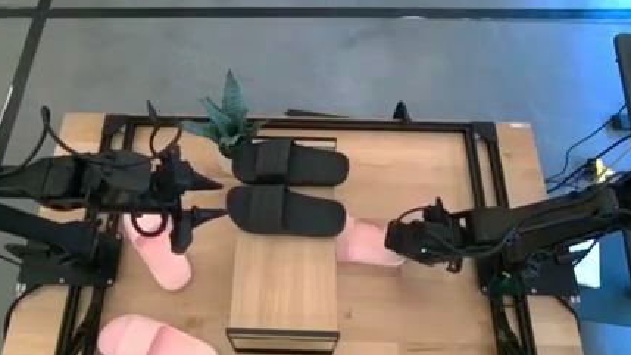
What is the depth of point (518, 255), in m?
0.902
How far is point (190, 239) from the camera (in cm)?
70.3
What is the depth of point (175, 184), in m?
0.685
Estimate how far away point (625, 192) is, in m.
0.741
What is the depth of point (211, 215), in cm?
76.6
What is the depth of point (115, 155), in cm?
63.2
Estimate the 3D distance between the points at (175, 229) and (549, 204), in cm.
59.5
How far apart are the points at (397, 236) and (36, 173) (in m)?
0.656
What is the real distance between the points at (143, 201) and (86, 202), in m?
0.082
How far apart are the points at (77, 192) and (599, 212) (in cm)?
77.1
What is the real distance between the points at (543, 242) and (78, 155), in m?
0.816
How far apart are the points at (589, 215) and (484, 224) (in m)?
0.155
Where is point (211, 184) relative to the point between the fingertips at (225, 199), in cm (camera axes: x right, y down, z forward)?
-2.5, -2.5, -0.4
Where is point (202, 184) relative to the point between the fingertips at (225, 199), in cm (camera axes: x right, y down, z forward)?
-3.9, -2.5, -0.6
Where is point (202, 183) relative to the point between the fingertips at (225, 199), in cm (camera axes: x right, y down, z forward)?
-3.9, -2.7, -1.0
